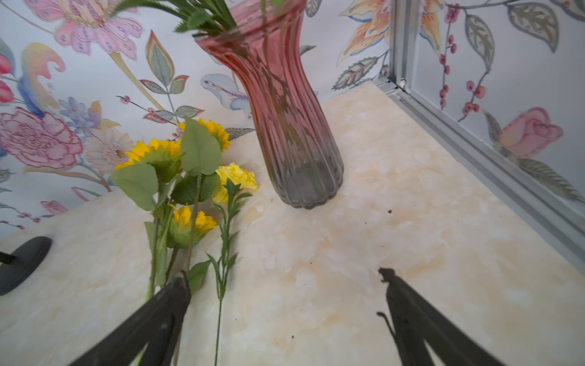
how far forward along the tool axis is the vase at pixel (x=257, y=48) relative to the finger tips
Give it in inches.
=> approx. 5 in
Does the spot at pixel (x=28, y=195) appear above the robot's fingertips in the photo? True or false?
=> true
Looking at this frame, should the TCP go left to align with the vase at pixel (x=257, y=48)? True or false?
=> true
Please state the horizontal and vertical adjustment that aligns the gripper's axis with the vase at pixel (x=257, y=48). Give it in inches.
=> left by 1 in / up by 4 in
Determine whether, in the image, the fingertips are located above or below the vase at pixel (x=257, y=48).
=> below
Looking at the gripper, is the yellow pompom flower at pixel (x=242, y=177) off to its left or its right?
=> left
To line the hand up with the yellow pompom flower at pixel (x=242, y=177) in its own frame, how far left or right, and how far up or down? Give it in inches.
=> left by 3 in / down by 2 in
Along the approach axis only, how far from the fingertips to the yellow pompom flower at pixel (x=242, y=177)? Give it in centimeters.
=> approx. 22 cm
